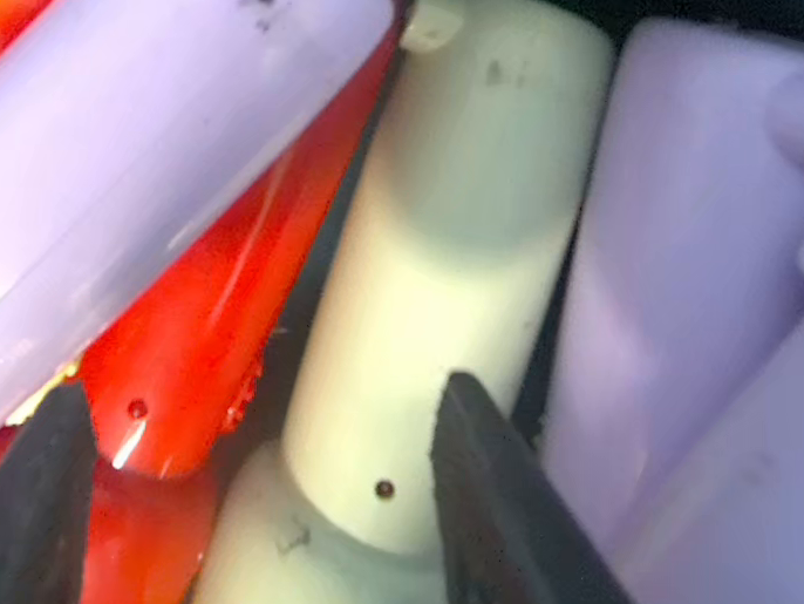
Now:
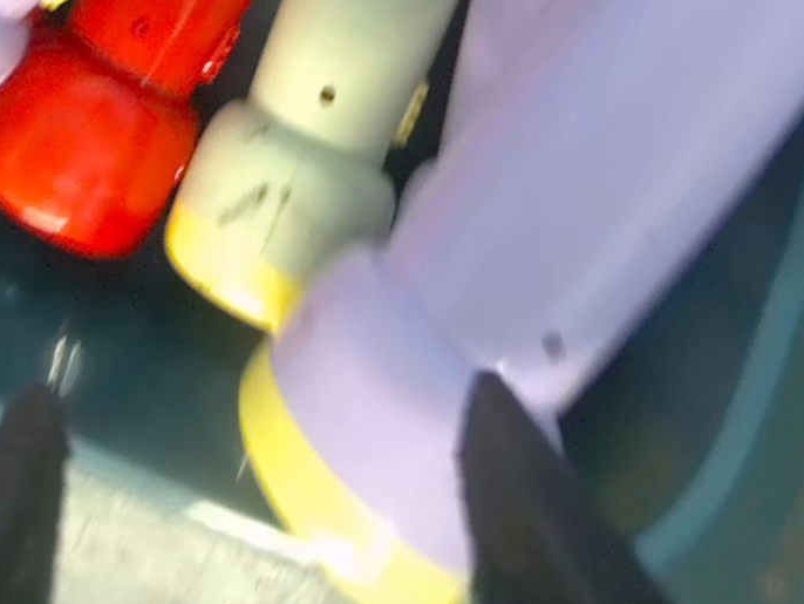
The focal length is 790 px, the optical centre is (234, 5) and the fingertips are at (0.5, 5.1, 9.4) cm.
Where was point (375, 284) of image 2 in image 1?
out of view
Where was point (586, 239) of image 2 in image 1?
out of view
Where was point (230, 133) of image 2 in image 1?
[259, 527]
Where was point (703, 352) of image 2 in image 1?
out of view
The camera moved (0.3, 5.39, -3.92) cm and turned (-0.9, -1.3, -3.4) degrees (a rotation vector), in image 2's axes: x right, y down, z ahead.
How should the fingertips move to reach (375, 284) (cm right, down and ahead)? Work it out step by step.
Same point in image 1: out of view, so can't triangulate
Estimated depth ≈ 12.4 cm
Right of the camera ≈ 2.2 cm
Down from the camera ≈ 4.1 cm
Offset = (right, down, depth) − fingertips = (2.2, 4.1, 12.4) − (0.5, 5.1, 9.4) = (1.7, -1.0, 3.0) cm
Between the fingers? no
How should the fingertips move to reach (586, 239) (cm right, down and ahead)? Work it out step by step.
Same point in image 1: out of view, so can't triangulate
Estimated depth ≈ 11.9 cm
Right of the camera ≈ 5.3 cm
Down from the camera ≈ 3.3 cm
Offset = (right, down, depth) − fingertips = (5.3, 3.3, 11.9) − (0.5, 5.1, 9.4) = (4.8, -1.8, 2.5) cm
Between the fingers? no
